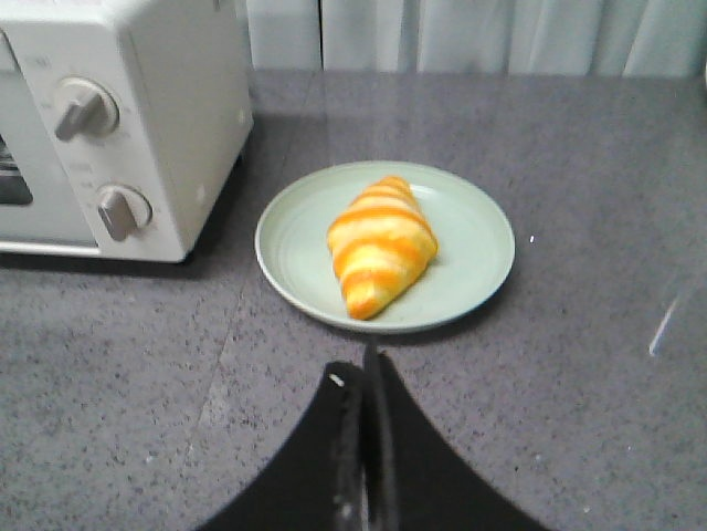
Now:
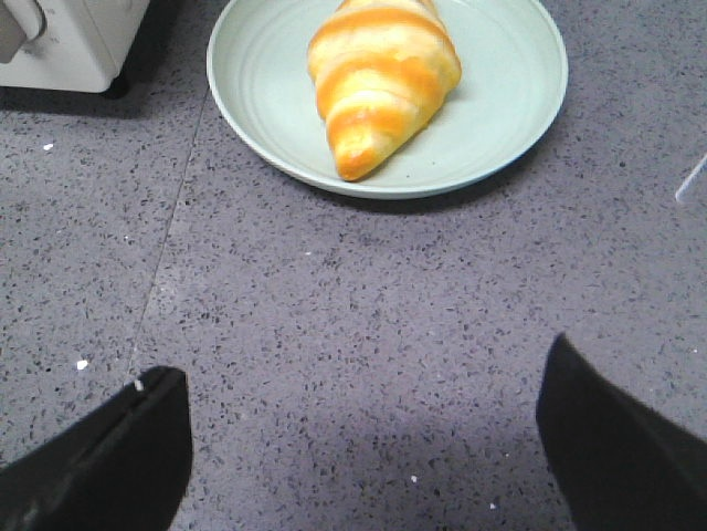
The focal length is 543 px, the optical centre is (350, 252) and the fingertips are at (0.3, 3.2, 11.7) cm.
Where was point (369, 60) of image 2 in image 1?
[371, 239]
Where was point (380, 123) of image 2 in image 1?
[380, 280]
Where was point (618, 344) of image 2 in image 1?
[567, 443]
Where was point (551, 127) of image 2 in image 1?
[507, 284]
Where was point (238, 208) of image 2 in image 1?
[272, 342]
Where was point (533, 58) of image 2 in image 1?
[490, 237]
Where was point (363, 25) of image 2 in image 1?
[367, 217]
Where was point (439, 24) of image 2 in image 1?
[420, 216]
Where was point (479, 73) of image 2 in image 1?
[451, 248]
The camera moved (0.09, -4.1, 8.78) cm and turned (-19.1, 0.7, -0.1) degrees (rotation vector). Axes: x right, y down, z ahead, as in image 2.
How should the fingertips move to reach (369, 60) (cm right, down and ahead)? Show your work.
Match in image 1: (371, 239)
Lens distortion: small, but there's too little parallax to triangulate reliably
Depth by eye ~ 27.3 cm
Right of the camera = (x - centre x) * depth / focal length = (369 - 350) * 27.3 / 543 = 1.0 cm
Down from the camera = (y - centre y) * depth / focal length = (60 - 252) * 27.3 / 543 = -9.7 cm
Offset = (right, down, depth) - fingertips = (1.0, -9.7, 27.3) - (0.3, 3.2, 11.7) = (0.7, -12.9, 15.6) cm
Between the fingers? no
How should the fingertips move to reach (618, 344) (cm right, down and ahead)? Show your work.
Match in image 1: (567, 443)
Lens distortion: small
Corrected for the turn = (567, 443) rotated by (19.1, -0.7, 0.1) degrees = (547, 255)
Disparity in y = 255 - 344 = -89 px
Pixels from centre = 255 - 252 = 3 px
Depth = (focal length * move down - pixels from centre * move ahead) / disparity = (543 * (-4.1) - 3 * 8.78) / (-89) = (-2226.3 - 26.34) / (-89) = -2252.64 / (-89) = 25.3 cm
Right of the camera ~ 12.4 cm
Down from the camera ~ 4.2 cm
Offset = (right, down, depth) - fingertips = (12.4, 4.2, 25.3) - (0.3, 3.2, 11.7) = (12.1, 1.0, 13.6) cm
Between the fingers? no
